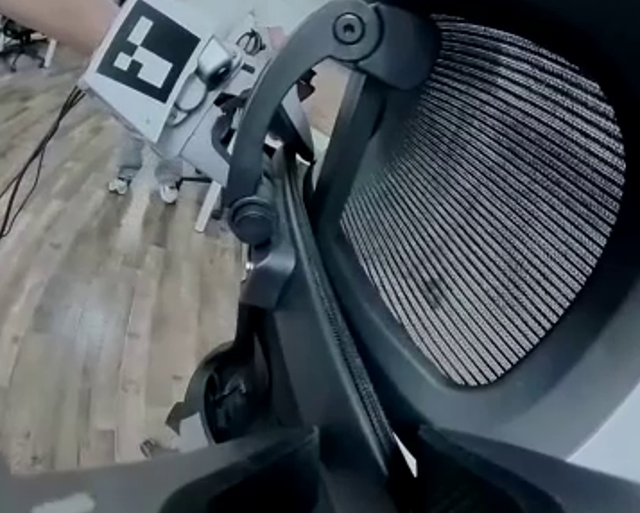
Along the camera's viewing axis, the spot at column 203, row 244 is 1.62 m out.
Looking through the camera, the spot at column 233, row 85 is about 0.21 m away.
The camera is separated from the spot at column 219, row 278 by 1.49 m.
